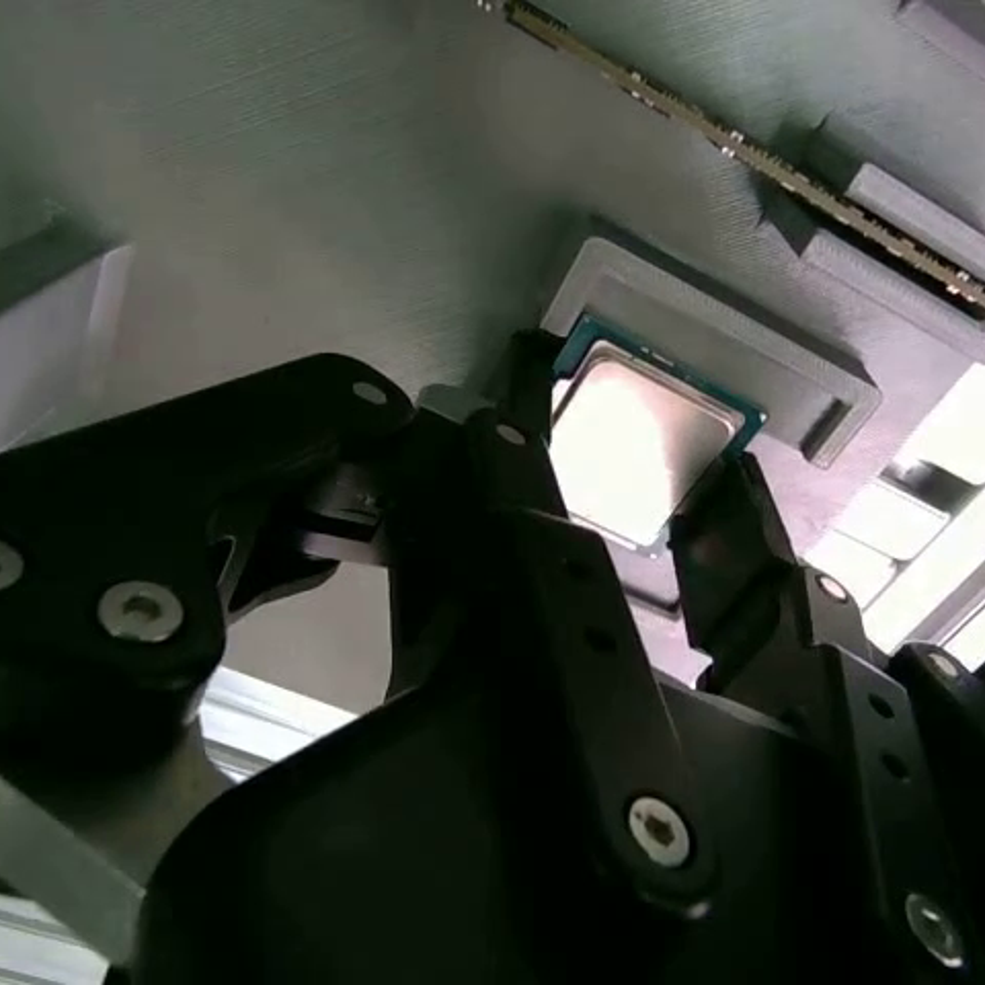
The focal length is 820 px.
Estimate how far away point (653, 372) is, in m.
0.132
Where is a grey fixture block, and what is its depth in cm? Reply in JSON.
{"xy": [815, 390], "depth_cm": 14.2}
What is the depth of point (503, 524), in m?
0.093
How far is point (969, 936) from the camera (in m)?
0.067
